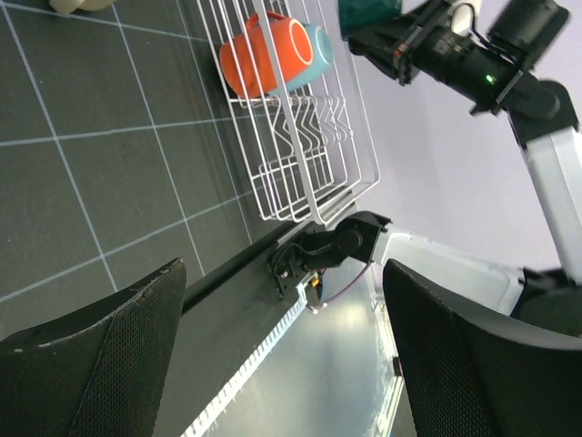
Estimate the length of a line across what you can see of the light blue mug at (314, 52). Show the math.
Actual size ≈ 7.9 cm
Edges: (306, 84), (322, 28)
Apparent size = √((322 − 306)² + (84 − 28)²) = 58 px
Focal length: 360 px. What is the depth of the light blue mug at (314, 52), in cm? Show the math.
Depth = focal length × actual size ÷ apparent size = 360 × 7.9 ÷ 58 = 49.0 cm
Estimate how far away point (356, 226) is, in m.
0.536
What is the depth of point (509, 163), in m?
0.693
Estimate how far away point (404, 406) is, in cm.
98.6
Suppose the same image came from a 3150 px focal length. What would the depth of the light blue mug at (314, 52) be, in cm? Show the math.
Depth = focal length × actual size ÷ apparent size = 3150 × 7.9 ÷ 58 = 429.1 cm
